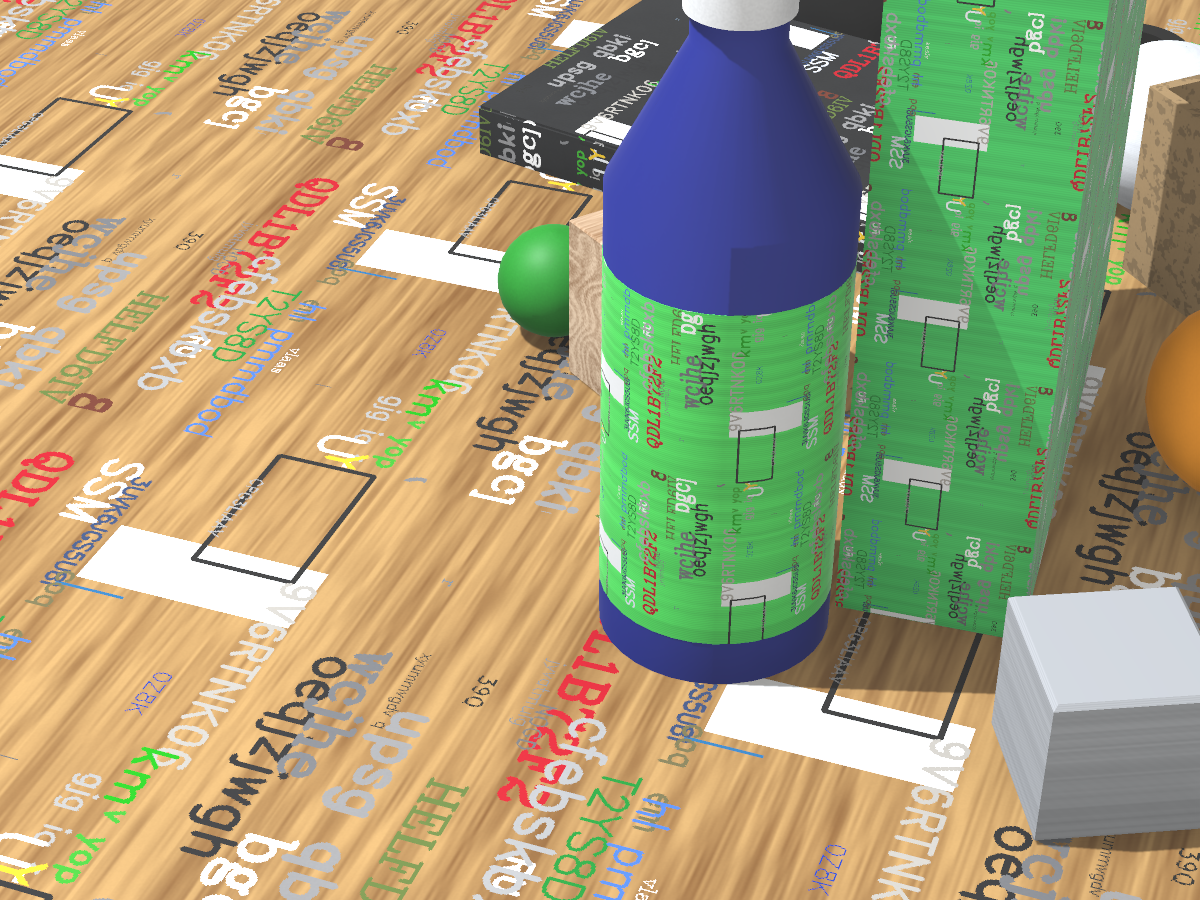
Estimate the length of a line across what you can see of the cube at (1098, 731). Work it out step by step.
True size ≈ 6.5 cm
Opposite edges: (1090, 592), (1105, 834)
Size in pixels = √((1105 − 1090)² + (834 − 592)²) = 242 px
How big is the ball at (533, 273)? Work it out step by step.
True size ≈ 3.6 cm
Opposite edges: (533, 228), (533, 332)
Size in pixels = 332 − 228 = 104 px
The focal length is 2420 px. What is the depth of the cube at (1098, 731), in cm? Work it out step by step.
Distance = focal length × true size ÷ size in pixels = 2420 × 6.5 ÷ 242 = 65.0 cm
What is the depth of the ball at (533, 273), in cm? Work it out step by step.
Distance = focal length × true size ÷ size in pixels = 2420 × 3.6 ÷ 104 = 83.8 cm
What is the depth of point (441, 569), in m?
0.749
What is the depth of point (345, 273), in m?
0.896
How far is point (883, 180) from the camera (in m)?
0.650
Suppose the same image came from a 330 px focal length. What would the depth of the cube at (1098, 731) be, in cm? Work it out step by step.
Distance = focal length × true size ÷ size in pixels = 330 × 6.5 ÷ 242 = 8.9 cm
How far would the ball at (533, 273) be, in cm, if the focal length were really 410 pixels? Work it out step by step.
Distance = focal length × true size ÷ size in pixels = 410 × 3.6 ÷ 104 = 14.2 cm
